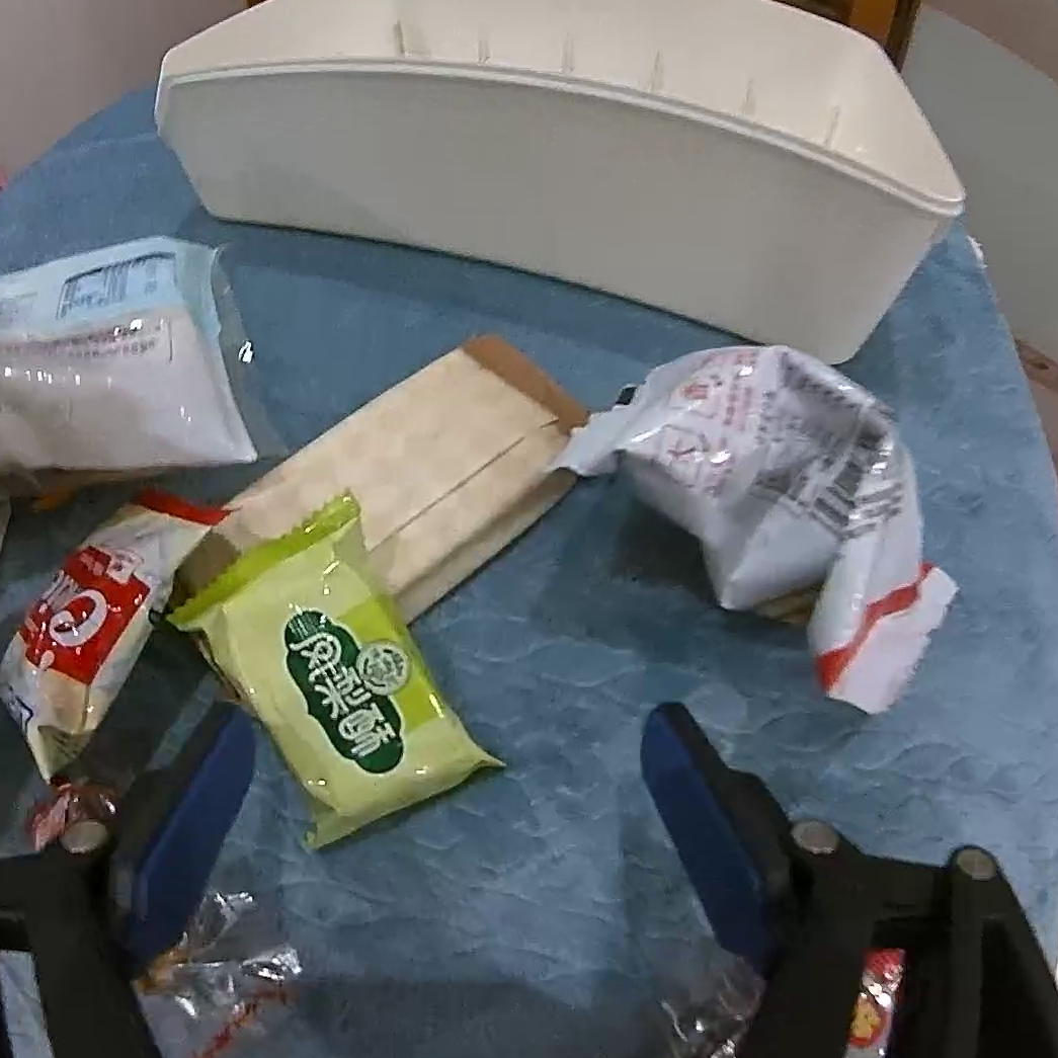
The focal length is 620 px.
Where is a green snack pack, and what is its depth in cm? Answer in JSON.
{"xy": [335, 667], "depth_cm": 12.6}
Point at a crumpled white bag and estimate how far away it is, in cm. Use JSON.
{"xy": [781, 465], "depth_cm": 11.0}
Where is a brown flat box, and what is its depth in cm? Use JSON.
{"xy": [436, 465], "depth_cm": 16.2}
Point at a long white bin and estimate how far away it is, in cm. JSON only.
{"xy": [548, 181], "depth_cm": 17.2}
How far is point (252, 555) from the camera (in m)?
0.133
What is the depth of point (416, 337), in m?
0.204
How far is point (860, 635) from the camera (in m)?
0.095
